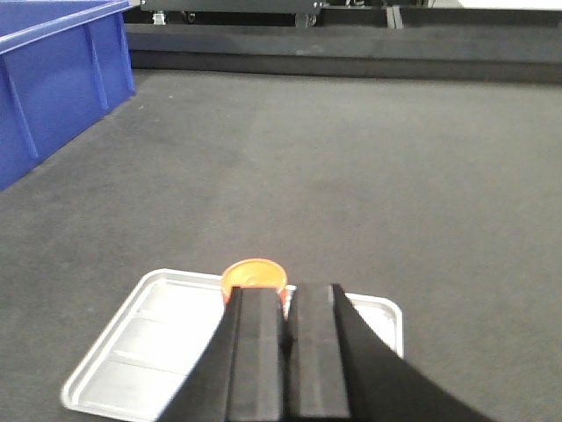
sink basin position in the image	can't see any sink basin
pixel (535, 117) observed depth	725 millimetres
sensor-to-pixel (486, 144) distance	649 millimetres
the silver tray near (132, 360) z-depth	345 millimetres
